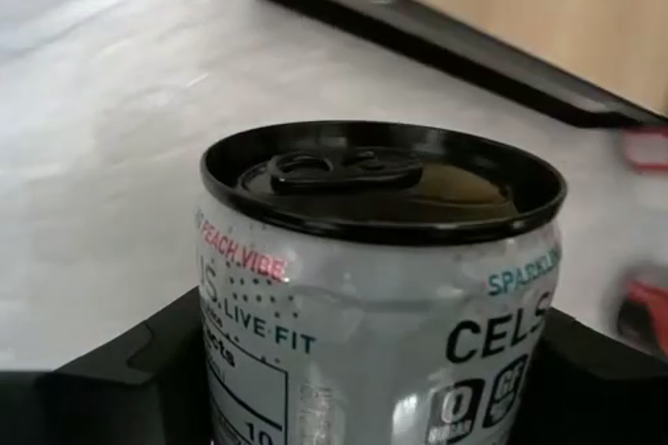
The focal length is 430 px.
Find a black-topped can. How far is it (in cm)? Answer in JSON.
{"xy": [378, 253], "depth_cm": 5.2}
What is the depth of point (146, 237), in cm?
17.4
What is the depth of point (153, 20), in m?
0.161
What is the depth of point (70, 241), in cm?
16.4
